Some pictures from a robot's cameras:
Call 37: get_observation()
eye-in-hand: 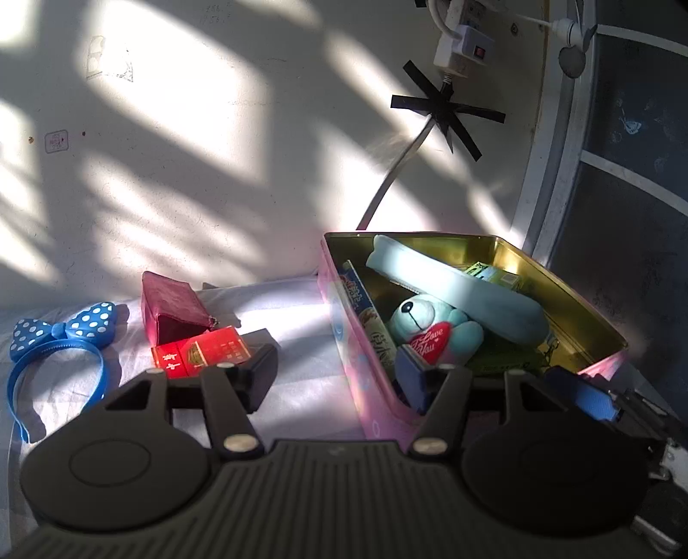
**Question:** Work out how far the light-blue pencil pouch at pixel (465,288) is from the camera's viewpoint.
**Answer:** around 0.283 m

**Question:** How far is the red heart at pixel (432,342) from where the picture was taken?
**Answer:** around 0.259 m

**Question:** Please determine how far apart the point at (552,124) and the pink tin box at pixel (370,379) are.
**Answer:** around 0.565 m

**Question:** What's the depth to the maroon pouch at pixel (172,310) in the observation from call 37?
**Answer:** around 0.285 m

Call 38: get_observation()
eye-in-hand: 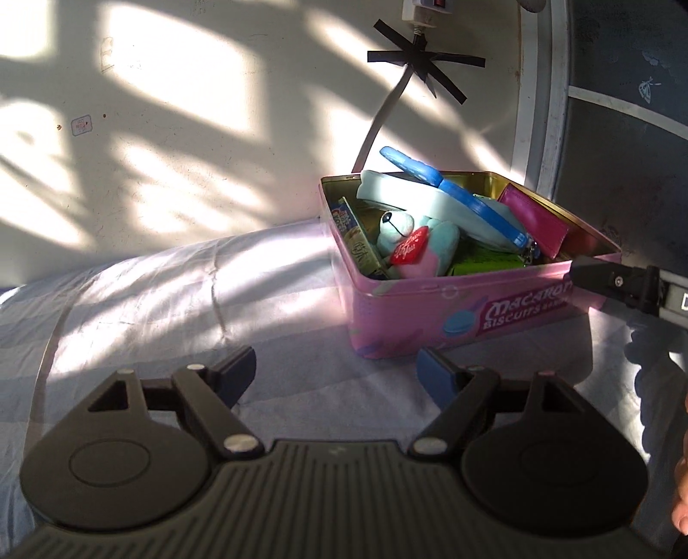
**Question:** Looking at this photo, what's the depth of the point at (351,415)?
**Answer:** around 0.201 m

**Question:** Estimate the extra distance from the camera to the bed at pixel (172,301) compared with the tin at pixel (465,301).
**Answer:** around 0.093 m

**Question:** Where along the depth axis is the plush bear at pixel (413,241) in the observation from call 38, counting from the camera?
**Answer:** around 0.288 m

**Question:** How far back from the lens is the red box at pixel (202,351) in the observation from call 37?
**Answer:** around 0.265 m

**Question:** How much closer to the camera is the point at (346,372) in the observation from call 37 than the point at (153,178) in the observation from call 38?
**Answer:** 0.090 m

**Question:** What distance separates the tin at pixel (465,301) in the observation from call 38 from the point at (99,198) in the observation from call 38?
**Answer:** around 0.473 m

